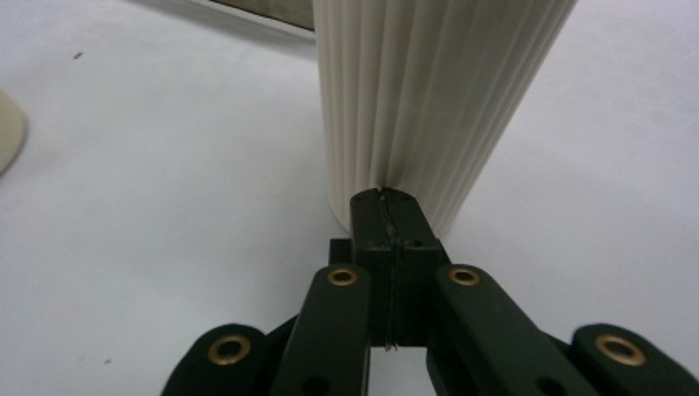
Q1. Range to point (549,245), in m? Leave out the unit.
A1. 0.145

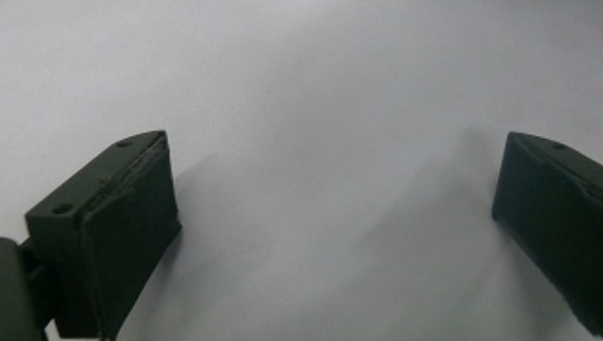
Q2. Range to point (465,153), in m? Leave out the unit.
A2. 0.109

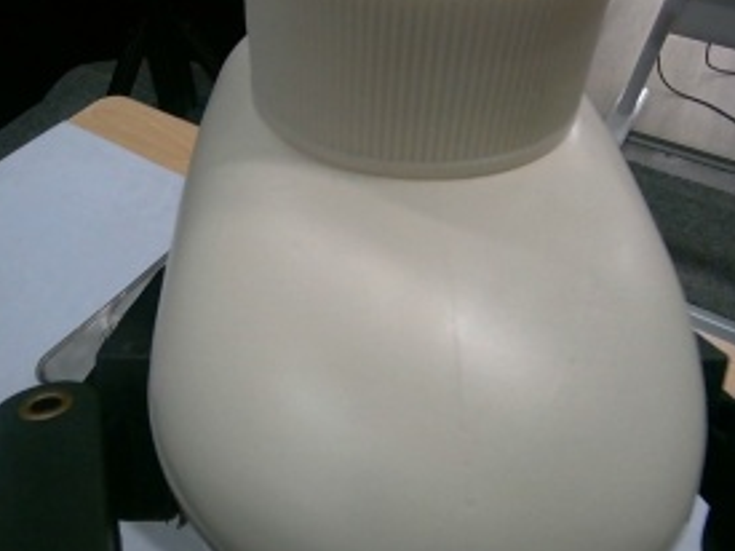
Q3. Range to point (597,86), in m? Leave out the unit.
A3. 1.701

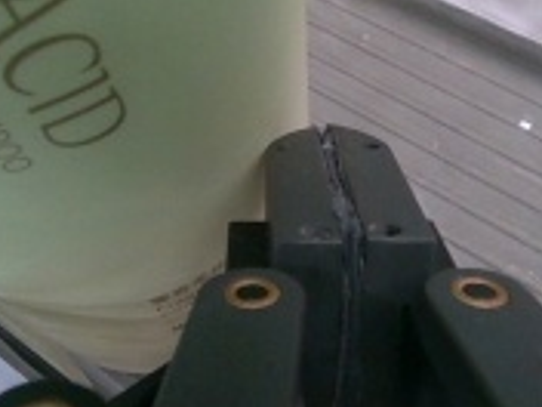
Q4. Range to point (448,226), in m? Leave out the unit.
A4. 0.179

